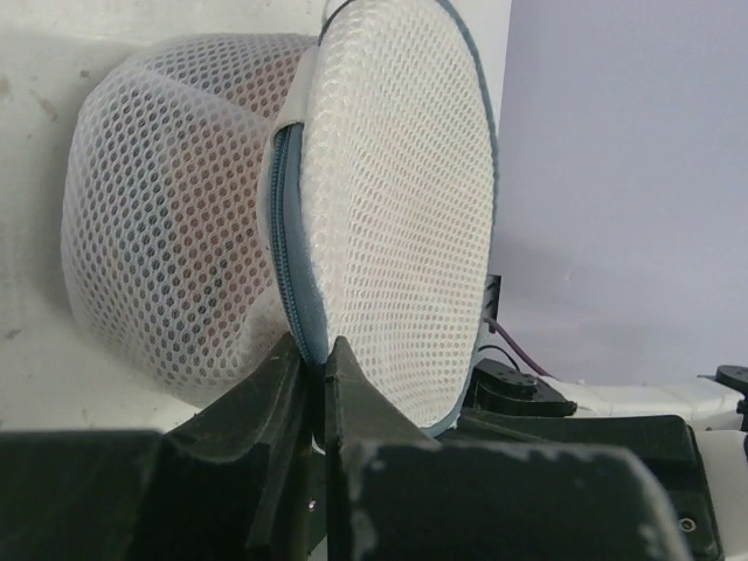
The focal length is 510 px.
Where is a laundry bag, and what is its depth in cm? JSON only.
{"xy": [281, 180], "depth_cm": 11.9}
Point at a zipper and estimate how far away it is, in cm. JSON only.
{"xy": [281, 140], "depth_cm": 12.3}
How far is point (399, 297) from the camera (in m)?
0.194
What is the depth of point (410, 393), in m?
0.198
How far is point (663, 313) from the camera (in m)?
0.654
